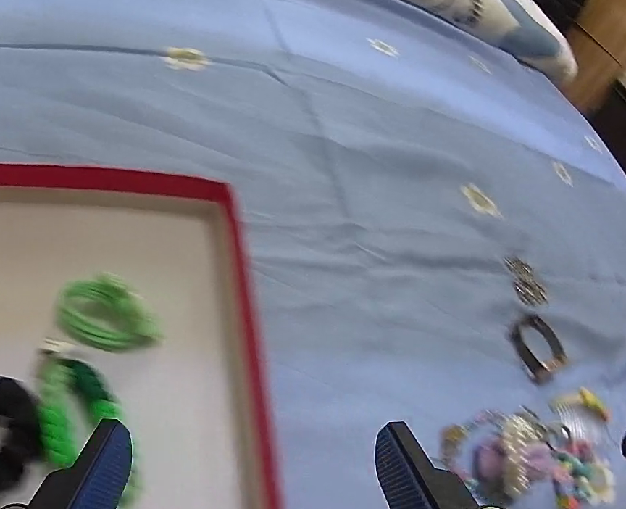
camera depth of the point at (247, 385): 0.211 m
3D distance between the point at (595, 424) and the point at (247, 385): 0.306 m
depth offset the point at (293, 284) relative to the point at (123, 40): -0.106 m
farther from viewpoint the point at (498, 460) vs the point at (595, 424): The point at (595, 424)
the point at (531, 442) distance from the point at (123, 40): 0.486 m
